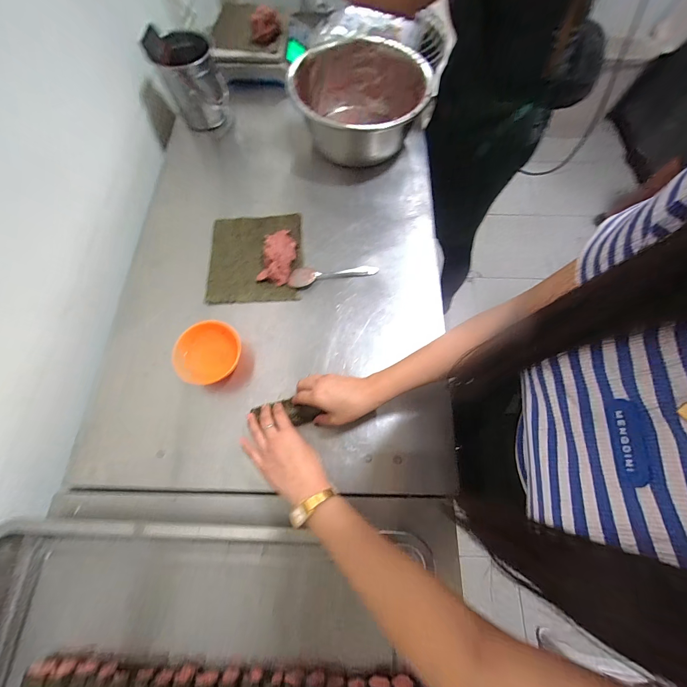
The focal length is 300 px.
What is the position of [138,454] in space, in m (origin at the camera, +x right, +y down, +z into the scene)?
(-0.323, 0.175, 0.477)

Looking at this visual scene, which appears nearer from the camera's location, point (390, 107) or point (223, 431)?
point (223, 431)

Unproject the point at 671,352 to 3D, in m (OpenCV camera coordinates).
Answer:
(0.174, 0.005, 0.160)

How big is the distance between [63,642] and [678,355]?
72.0 cm

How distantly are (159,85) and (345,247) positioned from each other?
23.52 inches

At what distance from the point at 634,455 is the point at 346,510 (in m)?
0.268

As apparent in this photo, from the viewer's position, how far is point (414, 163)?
696 mm

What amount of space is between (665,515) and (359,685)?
422 millimetres

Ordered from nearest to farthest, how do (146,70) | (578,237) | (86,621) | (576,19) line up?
(86,621)
(576,19)
(146,70)
(578,237)

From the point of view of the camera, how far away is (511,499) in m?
0.424

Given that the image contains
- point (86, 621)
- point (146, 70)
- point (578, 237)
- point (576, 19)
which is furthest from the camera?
point (578, 237)

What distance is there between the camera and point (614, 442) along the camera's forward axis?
179 millimetres

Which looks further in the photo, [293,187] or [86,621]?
[293,187]

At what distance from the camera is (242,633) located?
409 mm

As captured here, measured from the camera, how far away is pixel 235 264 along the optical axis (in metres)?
0.601

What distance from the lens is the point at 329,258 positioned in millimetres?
596

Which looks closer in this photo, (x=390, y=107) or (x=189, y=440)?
(x=189, y=440)

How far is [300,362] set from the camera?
533 millimetres

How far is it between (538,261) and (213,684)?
5.486 ft

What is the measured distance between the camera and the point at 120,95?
2.219 feet

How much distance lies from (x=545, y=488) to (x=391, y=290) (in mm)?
425

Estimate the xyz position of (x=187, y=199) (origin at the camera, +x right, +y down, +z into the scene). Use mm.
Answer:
(-328, -303, 638)

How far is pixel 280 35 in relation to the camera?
2.552ft
